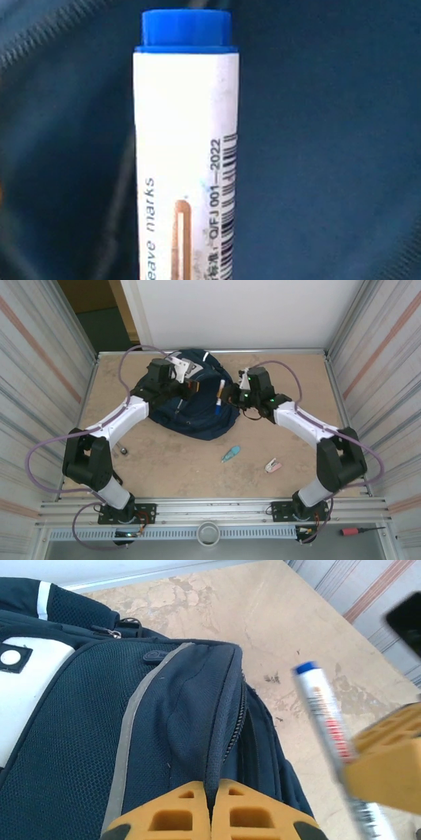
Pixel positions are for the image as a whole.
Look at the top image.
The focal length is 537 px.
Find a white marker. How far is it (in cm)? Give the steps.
Position in the image: (186, 208)
Endpoints: (140, 271), (231, 271)
Size in the image = 231 - 140 = 91 px
Real size ≈ 1.3 cm
Depth = focal length · real size / size in the image = 537 · 1.3 / 91 = 7.7 cm
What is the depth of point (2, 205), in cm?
15.7
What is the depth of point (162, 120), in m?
0.068
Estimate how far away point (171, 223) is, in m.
0.072
